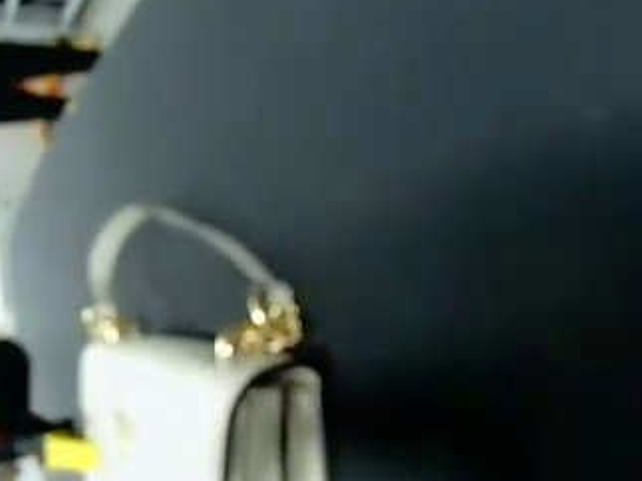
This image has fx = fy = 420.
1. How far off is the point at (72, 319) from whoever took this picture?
I'd estimate 0.412 m.
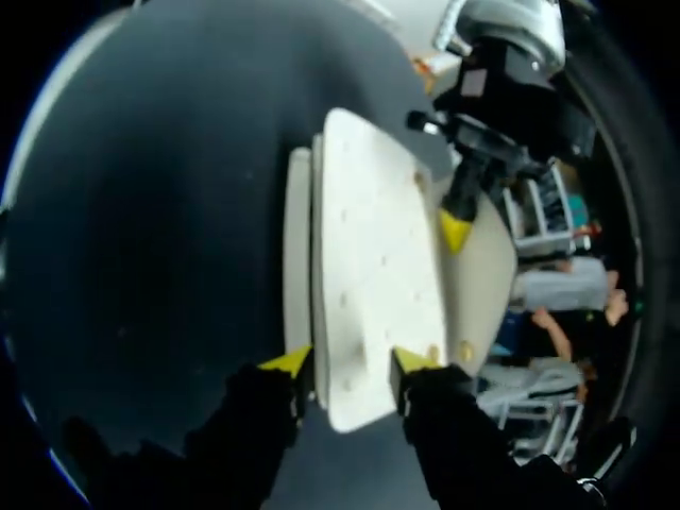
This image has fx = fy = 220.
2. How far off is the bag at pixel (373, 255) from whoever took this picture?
I'd estimate 0.142 m.
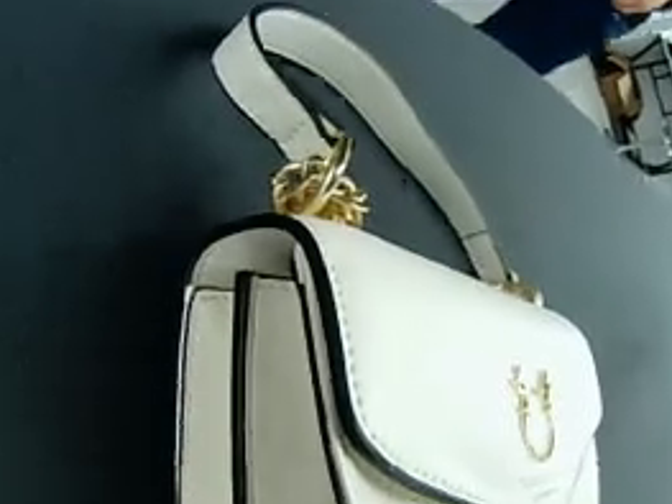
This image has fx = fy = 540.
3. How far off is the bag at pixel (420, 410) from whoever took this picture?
I'd estimate 0.116 m.
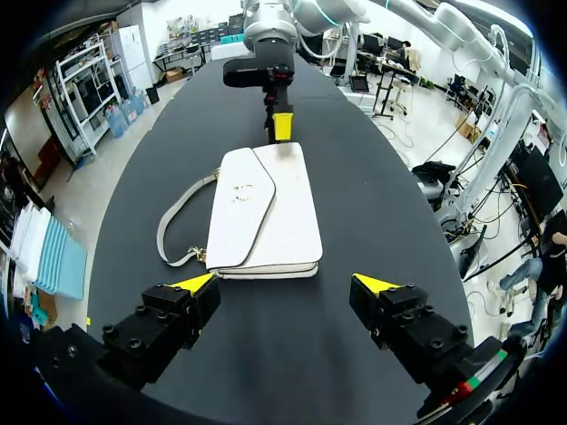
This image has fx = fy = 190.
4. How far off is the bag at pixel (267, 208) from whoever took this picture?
I'd estimate 0.242 m.
